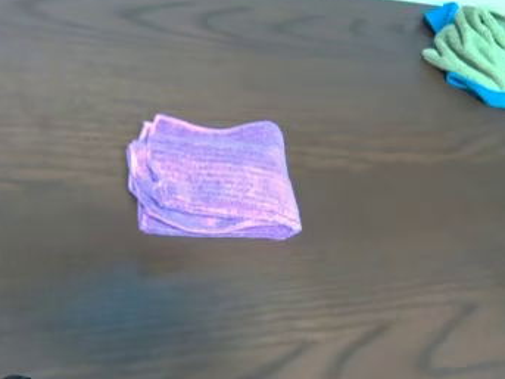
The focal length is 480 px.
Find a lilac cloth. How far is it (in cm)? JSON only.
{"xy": [206, 182], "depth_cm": 40.8}
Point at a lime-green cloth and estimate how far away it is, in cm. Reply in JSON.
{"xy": [488, 49], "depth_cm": 69.6}
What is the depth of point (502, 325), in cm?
47.7
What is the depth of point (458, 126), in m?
0.647
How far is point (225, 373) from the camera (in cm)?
36.4
